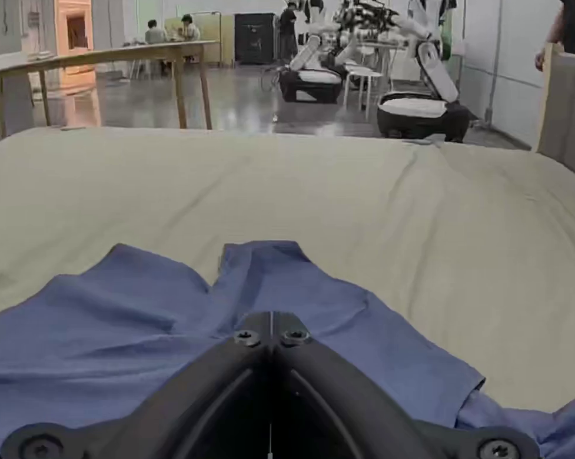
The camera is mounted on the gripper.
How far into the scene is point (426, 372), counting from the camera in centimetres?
28.4
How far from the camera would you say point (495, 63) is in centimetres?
255.5
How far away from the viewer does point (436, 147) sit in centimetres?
94.4
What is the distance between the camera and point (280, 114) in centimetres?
322.5
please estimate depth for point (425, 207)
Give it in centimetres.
60.1
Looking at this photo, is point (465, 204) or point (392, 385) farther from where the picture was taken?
point (465, 204)
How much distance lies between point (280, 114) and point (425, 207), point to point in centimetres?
287.2
